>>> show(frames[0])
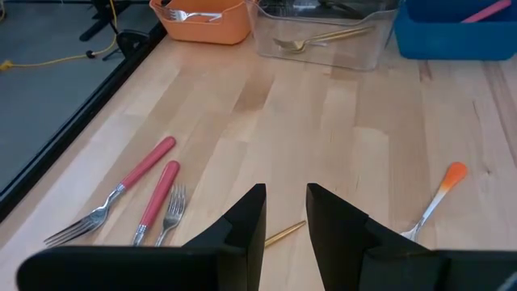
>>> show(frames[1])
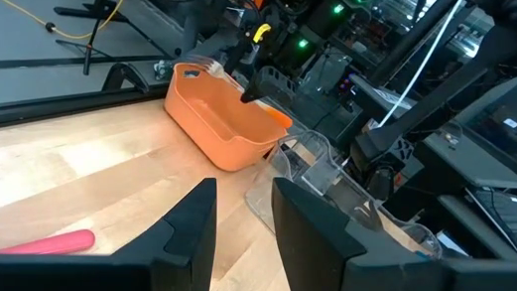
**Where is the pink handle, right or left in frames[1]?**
left

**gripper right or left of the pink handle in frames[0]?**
right

